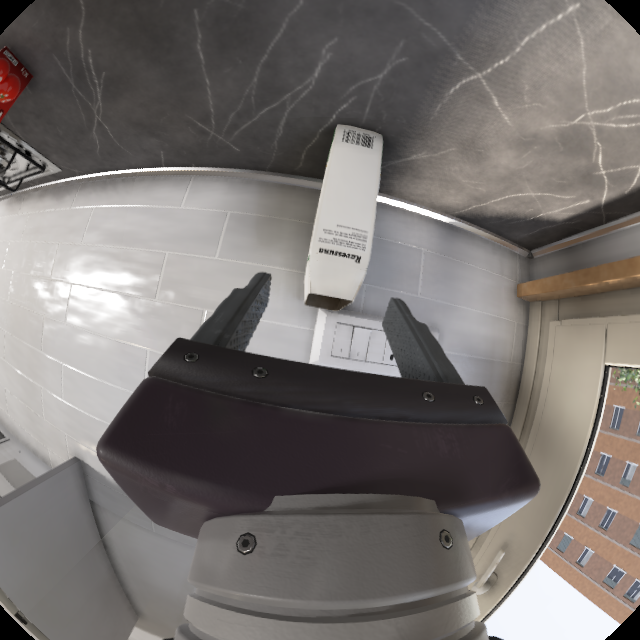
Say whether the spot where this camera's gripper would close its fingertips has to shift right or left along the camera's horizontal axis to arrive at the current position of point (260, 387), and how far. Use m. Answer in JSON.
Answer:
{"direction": "left", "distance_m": 0.022}

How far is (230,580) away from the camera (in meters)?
0.022

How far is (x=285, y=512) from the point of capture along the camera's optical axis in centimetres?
3.3

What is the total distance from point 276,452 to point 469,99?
0.928ft

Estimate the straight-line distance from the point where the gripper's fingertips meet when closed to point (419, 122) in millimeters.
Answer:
209

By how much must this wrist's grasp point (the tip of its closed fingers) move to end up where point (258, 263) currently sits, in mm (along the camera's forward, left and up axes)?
(161, 92, 64)

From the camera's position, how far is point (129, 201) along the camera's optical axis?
33.2 centimetres

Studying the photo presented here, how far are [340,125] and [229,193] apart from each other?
204 mm

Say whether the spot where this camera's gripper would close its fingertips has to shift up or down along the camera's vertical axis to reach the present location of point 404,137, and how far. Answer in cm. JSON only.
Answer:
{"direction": "up", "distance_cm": 18.6}

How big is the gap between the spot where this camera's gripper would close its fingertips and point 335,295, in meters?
0.036

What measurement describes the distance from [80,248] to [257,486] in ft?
1.776

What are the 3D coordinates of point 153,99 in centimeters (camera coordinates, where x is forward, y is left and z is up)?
(17.4, 19.1, 25.3)

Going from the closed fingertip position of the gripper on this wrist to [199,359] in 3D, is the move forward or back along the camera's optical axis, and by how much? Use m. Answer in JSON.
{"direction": "back", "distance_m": 0.118}

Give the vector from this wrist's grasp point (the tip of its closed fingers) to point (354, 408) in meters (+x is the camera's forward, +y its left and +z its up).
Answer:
(-0.122, -0.002, -0.037)

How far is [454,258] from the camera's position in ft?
1.220

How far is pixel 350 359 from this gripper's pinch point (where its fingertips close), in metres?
0.176

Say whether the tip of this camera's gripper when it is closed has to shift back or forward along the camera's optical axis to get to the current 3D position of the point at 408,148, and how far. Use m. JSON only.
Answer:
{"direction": "forward", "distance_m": 0.055}

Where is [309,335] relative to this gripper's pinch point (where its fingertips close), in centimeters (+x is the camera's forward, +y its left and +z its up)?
(16.3, 2.1, -3.5)

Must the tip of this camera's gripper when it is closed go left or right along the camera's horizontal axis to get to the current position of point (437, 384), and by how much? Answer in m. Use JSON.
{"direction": "right", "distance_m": 0.032}

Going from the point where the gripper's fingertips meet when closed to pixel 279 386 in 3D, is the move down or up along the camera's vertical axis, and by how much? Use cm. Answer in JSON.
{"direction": "down", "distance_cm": 3.2}
